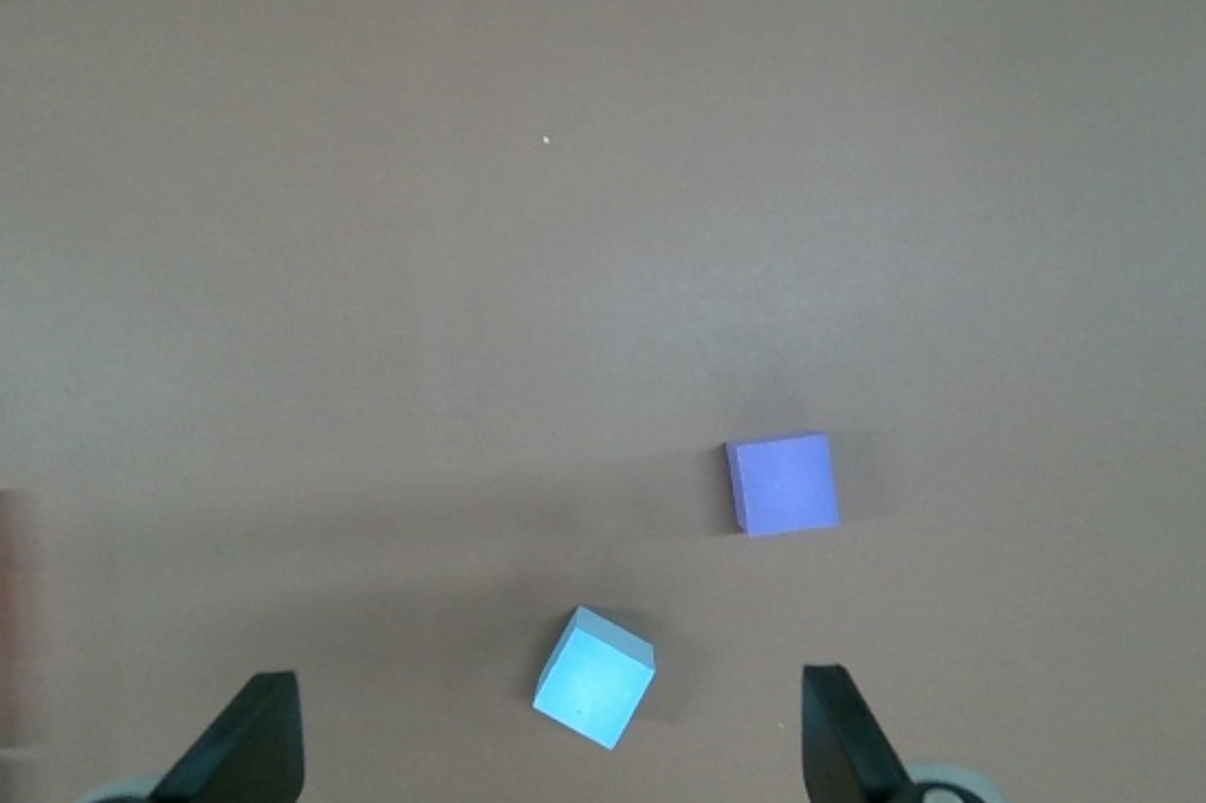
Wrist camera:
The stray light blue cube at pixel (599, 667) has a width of 6.3cm.
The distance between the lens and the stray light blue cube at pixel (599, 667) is 55.1cm.
